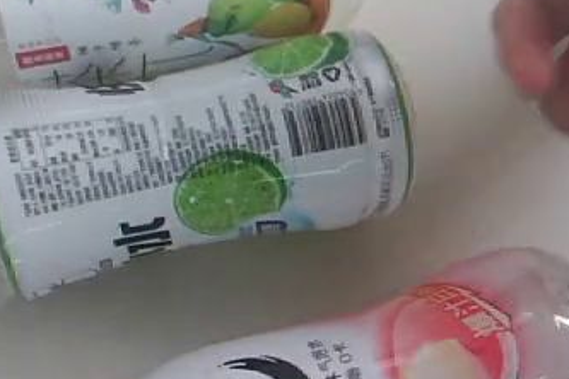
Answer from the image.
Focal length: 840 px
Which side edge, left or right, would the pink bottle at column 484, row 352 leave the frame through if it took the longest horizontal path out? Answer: Left.
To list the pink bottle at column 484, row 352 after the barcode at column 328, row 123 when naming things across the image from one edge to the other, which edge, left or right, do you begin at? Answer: Left.
